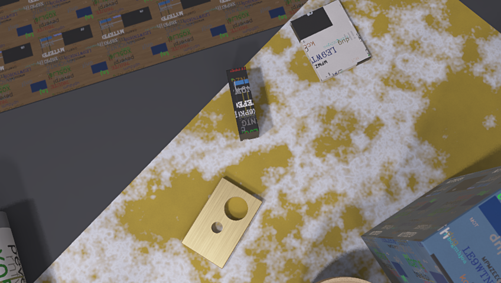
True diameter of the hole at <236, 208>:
0.022 metres
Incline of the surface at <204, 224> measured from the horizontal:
0°
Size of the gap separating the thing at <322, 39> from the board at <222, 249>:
0.130 metres
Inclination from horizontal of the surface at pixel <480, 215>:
0°
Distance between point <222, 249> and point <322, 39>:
0.222 metres
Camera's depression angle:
79°
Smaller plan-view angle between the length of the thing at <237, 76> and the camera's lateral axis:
78°
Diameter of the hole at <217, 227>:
0.010 metres
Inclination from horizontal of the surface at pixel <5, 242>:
81°
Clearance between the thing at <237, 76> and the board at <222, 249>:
0.039 metres
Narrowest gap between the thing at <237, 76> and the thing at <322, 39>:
0.064 metres
